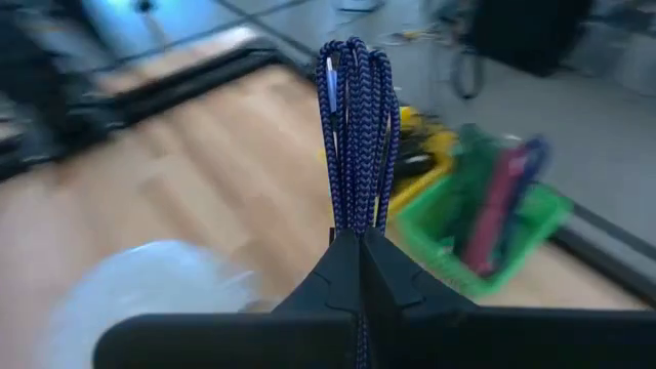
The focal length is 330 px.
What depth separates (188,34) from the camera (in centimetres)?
261.0

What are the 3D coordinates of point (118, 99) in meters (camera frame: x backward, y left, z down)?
(-0.549, 0.344, -0.144)

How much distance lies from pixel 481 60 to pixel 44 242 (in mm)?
2477

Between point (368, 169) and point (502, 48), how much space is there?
8.207 ft

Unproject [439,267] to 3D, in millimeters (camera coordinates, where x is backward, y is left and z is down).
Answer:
(-337, -116, 82)

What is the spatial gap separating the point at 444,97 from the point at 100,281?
2.066 m

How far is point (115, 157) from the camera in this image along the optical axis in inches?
19.17

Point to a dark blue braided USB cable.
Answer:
(355, 133)

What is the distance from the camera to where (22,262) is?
37.6 centimetres

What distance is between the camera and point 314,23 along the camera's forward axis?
8.800 ft

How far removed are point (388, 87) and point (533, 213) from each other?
33.6cm

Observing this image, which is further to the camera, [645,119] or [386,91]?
[645,119]

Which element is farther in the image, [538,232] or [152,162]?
[152,162]

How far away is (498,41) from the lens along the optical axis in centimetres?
214.4

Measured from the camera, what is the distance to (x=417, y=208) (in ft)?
1.167

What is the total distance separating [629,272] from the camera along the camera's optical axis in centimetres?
34.1

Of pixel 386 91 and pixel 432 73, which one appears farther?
pixel 432 73

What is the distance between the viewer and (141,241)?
1.288 ft
